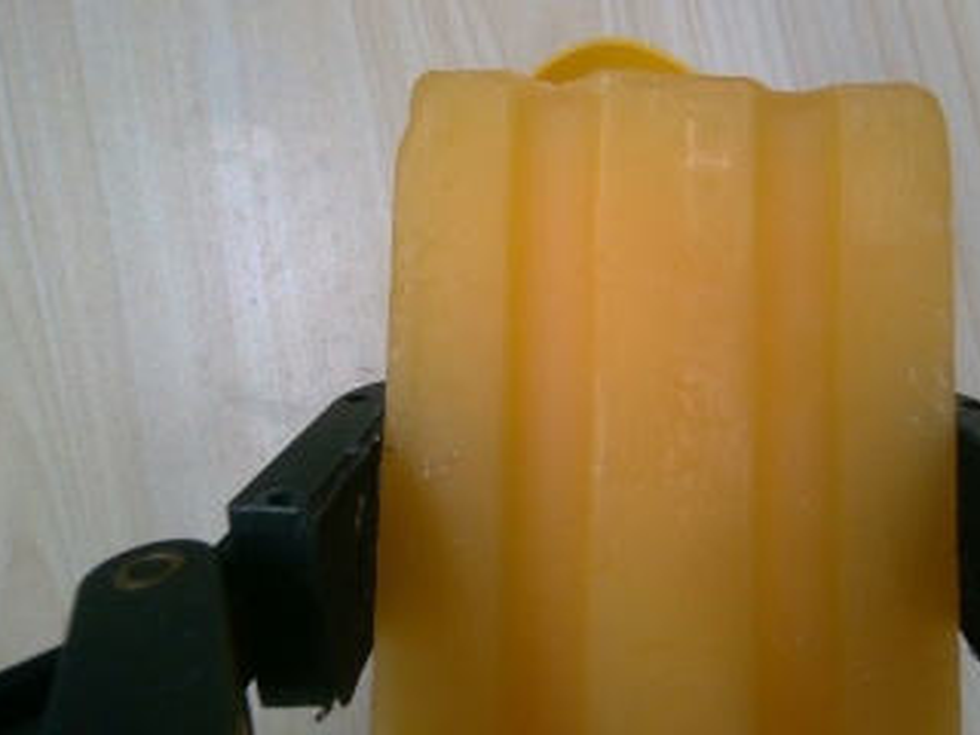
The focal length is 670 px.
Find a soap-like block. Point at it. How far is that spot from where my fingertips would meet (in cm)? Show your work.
Where the fingertips would meet: at (639, 405), depth ≈ 11.2 cm
Soap-like block: at (666, 497), depth ≈ 7.4 cm
Ahead = object depth − fingertip depth = 7.4 − 11.2 = -3.8 cm
Right of the fingertips ≈ 0.0 cm
Down from the fingertips ≈ 0.8 cm
Straight-line distance = √(ahead² + right² + down²) = √((-3.8)² + 0.0² + 0.8²) = 3.9 cm
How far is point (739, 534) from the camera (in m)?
0.075
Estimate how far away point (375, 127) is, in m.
0.201
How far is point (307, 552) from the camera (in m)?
0.063
